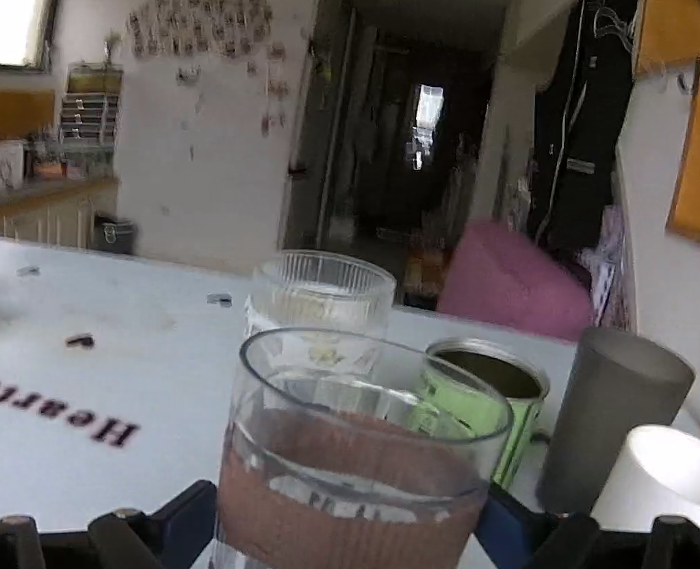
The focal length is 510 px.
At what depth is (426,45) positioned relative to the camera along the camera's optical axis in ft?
13.24

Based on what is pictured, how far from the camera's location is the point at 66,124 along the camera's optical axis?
2.52 m

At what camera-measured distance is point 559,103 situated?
3.266ft

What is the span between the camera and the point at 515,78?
2.33 m

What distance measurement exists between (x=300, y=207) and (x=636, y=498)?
2.97 m

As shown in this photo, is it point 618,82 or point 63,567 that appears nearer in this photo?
point 63,567

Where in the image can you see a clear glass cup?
[351,490]

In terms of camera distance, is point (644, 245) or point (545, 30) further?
point (545, 30)

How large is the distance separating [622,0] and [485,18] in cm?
262.0

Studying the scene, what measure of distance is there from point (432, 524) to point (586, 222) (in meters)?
0.88

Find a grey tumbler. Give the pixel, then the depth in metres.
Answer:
(614,422), 0.230 metres

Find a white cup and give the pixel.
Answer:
(672, 483)

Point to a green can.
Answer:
(481, 415)

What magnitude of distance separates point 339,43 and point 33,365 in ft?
10.54

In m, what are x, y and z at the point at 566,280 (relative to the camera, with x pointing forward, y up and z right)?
(0.782, 0.015, 0.351)

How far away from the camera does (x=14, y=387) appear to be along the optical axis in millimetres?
296

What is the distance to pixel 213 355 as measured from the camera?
1.292 feet

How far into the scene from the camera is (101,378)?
329 mm

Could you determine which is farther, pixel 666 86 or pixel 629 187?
pixel 629 187

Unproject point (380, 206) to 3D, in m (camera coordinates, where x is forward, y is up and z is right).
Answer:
(4.408, 0.682, 0.265)

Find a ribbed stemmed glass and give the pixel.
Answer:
[320, 305]

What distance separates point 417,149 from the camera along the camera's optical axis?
4290 millimetres
